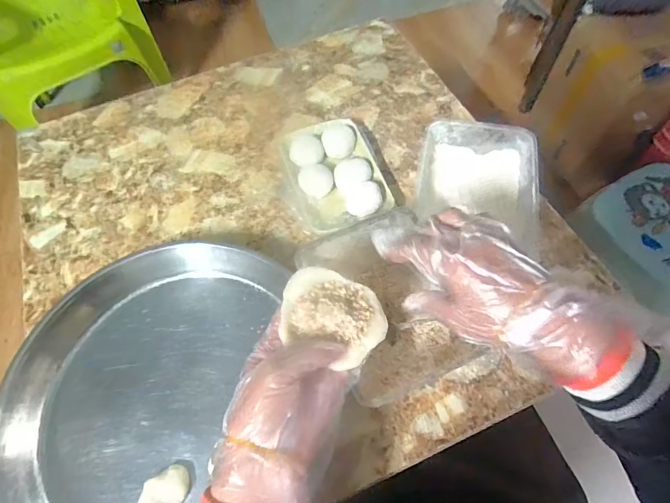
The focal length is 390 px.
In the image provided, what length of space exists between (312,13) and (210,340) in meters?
1.929

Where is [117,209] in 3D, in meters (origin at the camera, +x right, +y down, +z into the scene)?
(-0.318, -0.061, 0.574)

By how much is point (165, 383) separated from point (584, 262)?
0.530 m

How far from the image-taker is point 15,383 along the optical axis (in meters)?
0.420

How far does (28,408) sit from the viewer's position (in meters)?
0.420

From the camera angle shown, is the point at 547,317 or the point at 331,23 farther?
the point at 331,23

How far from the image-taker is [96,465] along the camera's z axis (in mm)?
413

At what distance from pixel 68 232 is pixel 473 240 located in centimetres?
55.3

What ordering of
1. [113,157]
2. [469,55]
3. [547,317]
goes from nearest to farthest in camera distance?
1. [547,317]
2. [113,157]
3. [469,55]

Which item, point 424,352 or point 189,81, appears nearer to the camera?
point 424,352

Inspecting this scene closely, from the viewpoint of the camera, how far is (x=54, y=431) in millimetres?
426

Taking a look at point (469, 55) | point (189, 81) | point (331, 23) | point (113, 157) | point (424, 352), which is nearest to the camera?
point (424, 352)

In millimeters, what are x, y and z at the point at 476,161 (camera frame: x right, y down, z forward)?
(197, -125, 548)

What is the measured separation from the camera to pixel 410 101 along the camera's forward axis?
2.130 ft

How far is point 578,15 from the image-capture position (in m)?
0.978

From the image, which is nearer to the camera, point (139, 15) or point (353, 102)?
point (353, 102)

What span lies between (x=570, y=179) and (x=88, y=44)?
58.17 inches

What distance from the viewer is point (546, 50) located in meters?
1.112

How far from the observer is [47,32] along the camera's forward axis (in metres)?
1.150

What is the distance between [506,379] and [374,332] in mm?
215

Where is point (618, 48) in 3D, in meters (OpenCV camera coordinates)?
(0.670, -0.479, 0.929)

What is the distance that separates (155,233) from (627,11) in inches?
43.54

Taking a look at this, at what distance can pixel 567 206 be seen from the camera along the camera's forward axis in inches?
46.11
